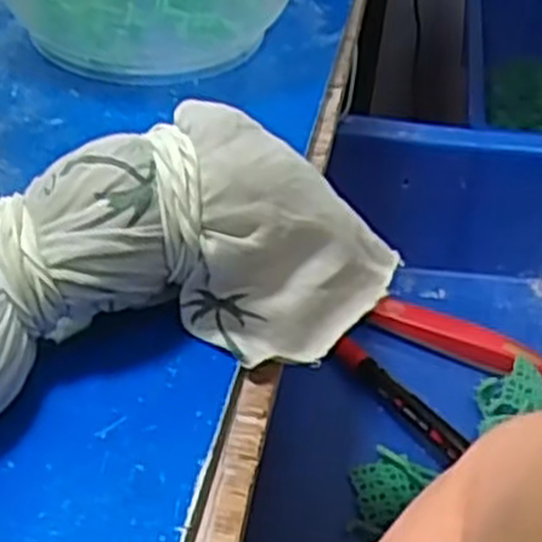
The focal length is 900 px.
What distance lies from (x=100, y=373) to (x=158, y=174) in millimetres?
50

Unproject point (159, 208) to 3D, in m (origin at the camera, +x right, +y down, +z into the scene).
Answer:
(-0.025, -0.014, 0.198)

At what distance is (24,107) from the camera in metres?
0.29

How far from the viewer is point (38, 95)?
0.990 ft

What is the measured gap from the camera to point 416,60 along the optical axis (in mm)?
1092

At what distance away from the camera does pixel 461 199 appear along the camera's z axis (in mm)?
419

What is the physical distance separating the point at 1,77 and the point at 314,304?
156mm

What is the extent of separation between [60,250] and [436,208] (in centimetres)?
26.4

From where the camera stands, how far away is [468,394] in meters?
0.40

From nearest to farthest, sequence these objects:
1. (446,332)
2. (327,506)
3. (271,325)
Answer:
(271,325), (327,506), (446,332)

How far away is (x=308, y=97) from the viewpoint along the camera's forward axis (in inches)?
12.34

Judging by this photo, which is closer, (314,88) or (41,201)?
(41,201)

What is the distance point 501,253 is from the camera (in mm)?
435

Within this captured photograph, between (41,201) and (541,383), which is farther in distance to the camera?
(541,383)

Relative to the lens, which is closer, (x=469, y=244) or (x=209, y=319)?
(x=209, y=319)

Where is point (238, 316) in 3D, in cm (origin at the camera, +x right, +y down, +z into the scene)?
(-0.8, 1.1, 22.0)

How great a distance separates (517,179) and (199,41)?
0.547 ft

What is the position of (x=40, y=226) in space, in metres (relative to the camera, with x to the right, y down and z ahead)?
(-0.050, -0.010, 0.192)

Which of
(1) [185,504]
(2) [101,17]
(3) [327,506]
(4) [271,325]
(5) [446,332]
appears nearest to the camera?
(1) [185,504]

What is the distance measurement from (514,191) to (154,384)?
24.9 cm

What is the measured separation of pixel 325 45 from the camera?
0.33 m

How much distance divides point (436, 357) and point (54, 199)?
0.819 feet

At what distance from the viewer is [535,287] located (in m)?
0.44
